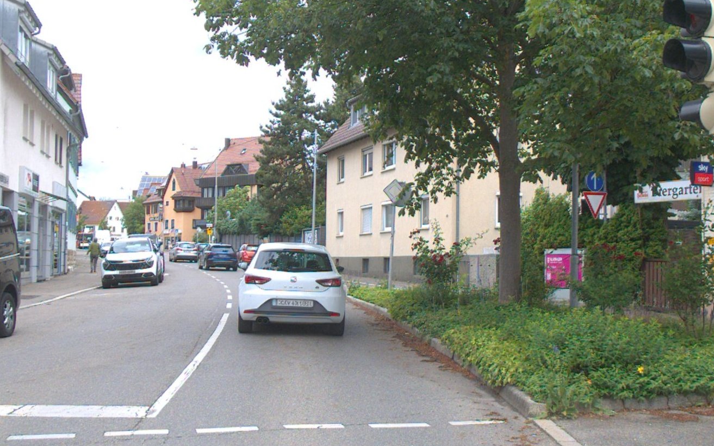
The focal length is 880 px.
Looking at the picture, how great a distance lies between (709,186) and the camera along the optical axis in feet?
71.0

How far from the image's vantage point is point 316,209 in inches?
2266

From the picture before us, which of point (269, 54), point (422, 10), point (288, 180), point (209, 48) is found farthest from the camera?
point (288, 180)

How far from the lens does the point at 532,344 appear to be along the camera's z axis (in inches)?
350

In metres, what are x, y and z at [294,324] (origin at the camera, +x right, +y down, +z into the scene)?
(-0.96, 1.49, 13.40)

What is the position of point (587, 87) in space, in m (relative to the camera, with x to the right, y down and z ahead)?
(2.70, -1.52, 10.40)

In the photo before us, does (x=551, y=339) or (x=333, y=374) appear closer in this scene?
(x=551, y=339)

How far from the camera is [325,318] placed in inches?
524

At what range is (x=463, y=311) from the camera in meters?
13.7

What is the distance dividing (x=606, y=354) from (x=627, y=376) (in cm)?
26

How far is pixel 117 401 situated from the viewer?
7.85 meters

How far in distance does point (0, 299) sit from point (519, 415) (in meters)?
8.55

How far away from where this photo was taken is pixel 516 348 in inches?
354

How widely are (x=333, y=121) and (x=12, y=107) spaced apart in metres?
33.9

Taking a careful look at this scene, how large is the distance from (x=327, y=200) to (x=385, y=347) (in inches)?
1747

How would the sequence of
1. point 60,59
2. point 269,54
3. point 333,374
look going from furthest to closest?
point 60,59 → point 269,54 → point 333,374

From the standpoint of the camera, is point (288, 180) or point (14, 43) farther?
point (288, 180)

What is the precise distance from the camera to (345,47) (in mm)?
14336

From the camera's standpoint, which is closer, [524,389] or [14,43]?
[524,389]

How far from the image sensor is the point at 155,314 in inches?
697

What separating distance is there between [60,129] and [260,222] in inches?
1018

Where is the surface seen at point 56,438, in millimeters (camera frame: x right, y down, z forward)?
(-2225, 1517, 6428)

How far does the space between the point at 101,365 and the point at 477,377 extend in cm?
436
